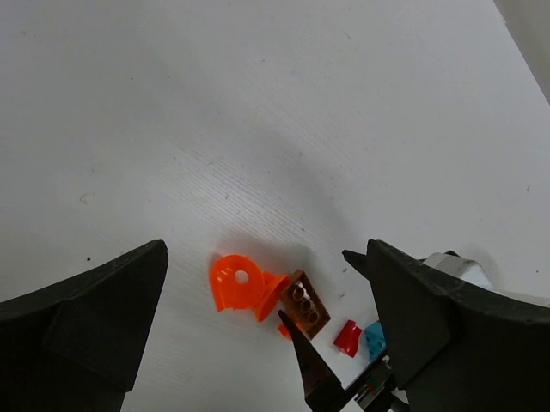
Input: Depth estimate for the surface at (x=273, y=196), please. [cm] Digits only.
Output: 31.3
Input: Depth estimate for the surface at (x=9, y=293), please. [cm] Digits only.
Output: 21.4
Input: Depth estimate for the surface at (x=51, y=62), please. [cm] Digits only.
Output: 22.5
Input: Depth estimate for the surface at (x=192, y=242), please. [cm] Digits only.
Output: 27.4
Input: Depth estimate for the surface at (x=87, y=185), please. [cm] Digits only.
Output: 23.6
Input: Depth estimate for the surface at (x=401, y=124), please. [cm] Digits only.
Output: 40.4
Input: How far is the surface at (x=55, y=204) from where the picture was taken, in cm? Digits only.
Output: 22.6
